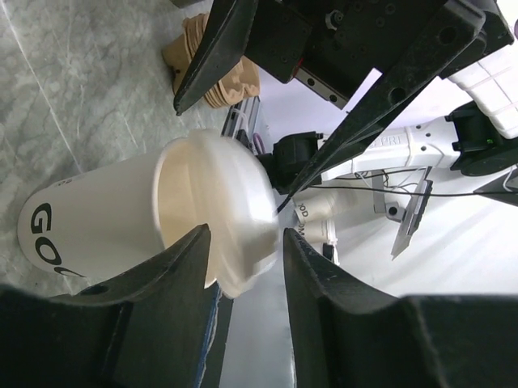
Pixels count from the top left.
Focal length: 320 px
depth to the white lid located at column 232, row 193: 5.8 inches
